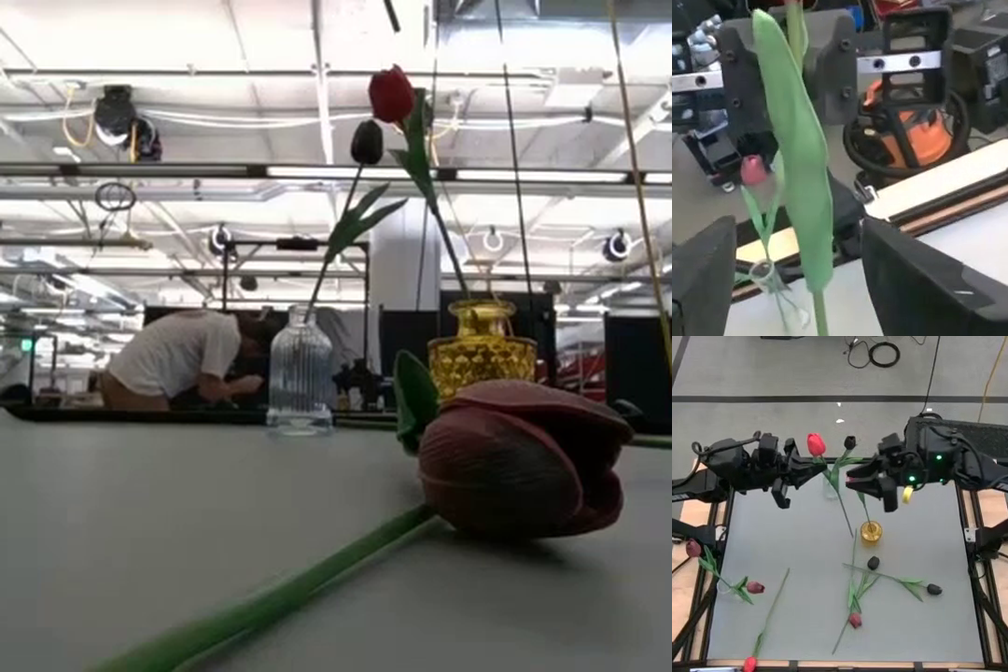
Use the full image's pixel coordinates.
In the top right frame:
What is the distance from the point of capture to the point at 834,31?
0.580 feet

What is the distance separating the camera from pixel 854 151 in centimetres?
201.3

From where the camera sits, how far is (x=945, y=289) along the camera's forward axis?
71mm

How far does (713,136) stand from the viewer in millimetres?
2745

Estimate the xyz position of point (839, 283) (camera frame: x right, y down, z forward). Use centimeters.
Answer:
(-0.5, 21.3, 67.5)

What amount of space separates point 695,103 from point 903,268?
16.3cm

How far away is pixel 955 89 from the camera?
2.404 metres

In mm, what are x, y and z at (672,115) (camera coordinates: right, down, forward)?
(-100, -31, 200)

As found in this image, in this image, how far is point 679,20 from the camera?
4.134m

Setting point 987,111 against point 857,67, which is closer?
point 857,67

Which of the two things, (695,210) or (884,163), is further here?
(695,210)

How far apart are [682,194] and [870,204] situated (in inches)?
111.25

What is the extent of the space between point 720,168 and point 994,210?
8.267 ft

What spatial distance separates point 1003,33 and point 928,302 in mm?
2342

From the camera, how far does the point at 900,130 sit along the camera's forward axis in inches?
73.89

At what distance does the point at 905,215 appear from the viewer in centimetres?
74.8

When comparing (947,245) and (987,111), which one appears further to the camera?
(987,111)
